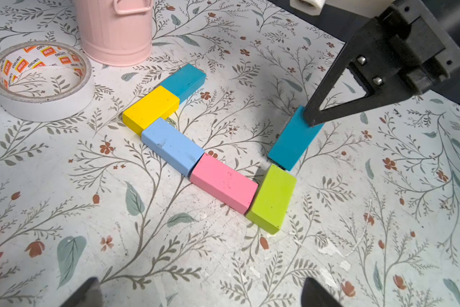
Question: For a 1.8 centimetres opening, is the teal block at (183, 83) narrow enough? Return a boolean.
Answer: false

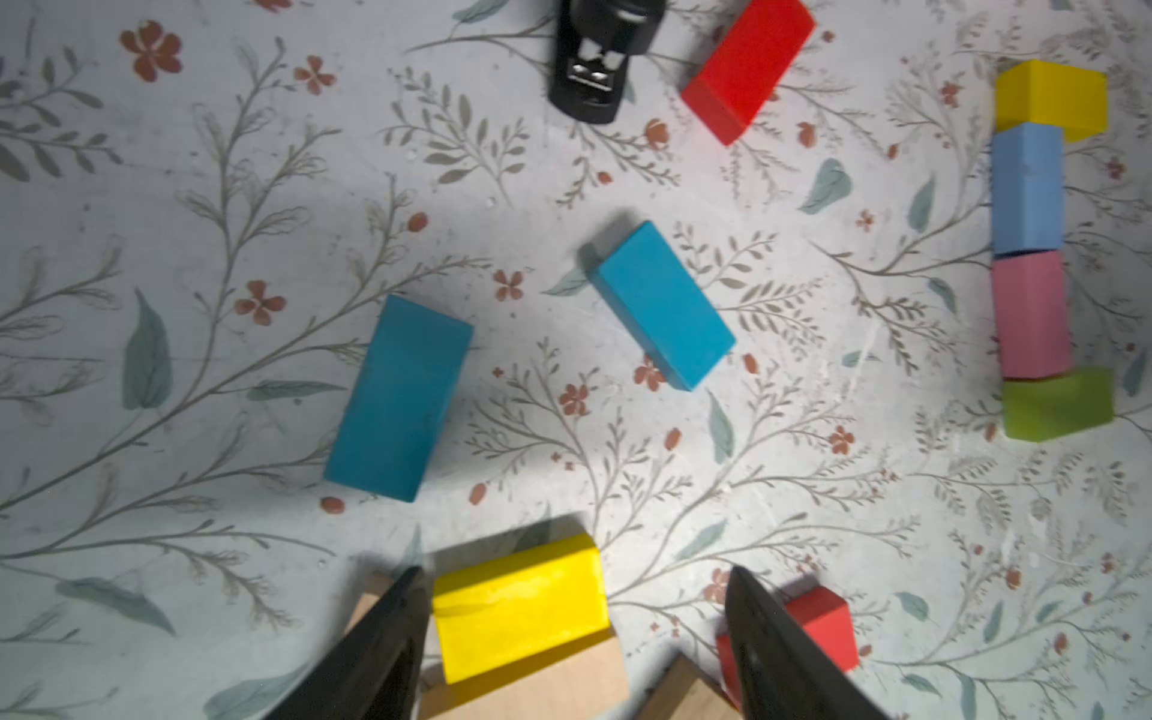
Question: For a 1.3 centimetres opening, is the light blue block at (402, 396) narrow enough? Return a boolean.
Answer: false

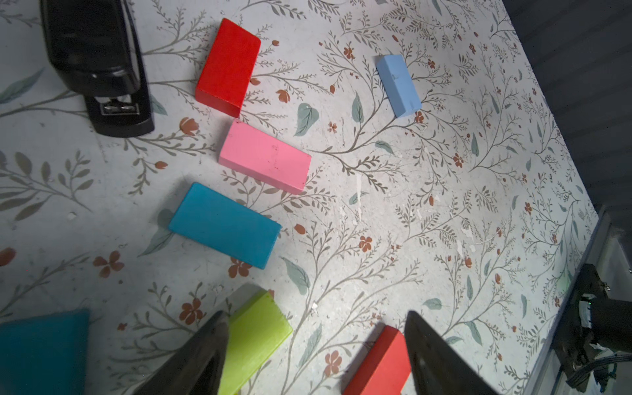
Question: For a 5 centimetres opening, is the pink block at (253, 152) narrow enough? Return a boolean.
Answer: true

